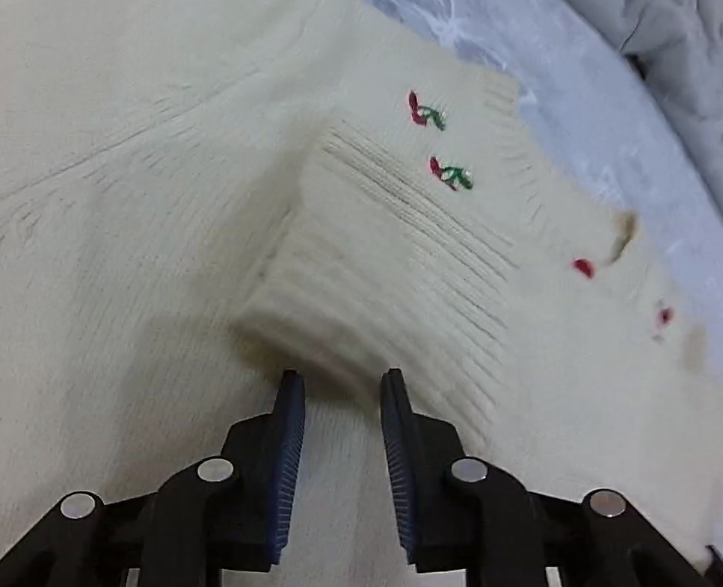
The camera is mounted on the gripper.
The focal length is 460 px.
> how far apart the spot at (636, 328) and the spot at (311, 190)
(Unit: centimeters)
Just about 21.4 centimeters.
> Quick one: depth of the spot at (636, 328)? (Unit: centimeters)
Around 24.0 centimeters.
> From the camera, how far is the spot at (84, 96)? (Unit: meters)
About 0.111 meters.
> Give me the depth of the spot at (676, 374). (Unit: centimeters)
25.2 centimeters or so.
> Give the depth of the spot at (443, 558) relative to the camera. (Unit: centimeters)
6.7 centimeters.
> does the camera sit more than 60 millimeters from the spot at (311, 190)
Yes
